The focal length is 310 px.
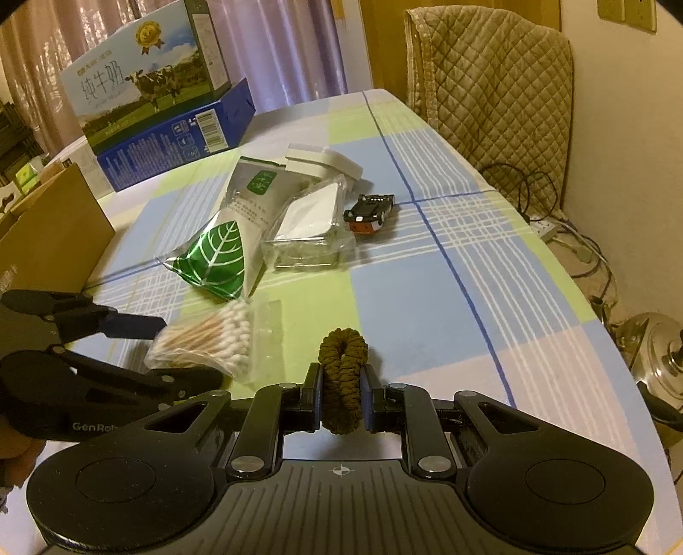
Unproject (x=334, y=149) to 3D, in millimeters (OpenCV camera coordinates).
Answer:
(-8, -196, 398)

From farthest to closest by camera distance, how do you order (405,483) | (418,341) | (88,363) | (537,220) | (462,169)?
1. (537,220)
2. (462,169)
3. (418,341)
4. (88,363)
5. (405,483)

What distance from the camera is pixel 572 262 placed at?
59.3 centimetres

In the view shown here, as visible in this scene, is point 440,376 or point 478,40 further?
point 478,40

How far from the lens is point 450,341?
0.187 m

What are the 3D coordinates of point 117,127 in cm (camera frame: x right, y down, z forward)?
(-39.4, -29.7, 40.2)

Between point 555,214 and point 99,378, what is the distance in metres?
0.935

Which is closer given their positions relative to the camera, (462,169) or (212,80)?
(462,169)

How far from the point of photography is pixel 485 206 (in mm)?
268

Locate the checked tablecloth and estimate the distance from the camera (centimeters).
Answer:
(427, 299), 21.2 centimeters

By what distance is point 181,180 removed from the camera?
1.435 feet

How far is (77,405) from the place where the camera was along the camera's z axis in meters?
0.089

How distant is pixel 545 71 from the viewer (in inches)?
18.59

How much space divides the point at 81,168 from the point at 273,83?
3.506ft

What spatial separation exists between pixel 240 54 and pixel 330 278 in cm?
143.9

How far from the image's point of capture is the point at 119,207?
0.441 metres

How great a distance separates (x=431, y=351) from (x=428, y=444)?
4.98 inches

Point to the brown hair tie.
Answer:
(343, 379)

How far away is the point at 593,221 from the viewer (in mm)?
595

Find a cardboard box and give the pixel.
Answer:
(51, 230)
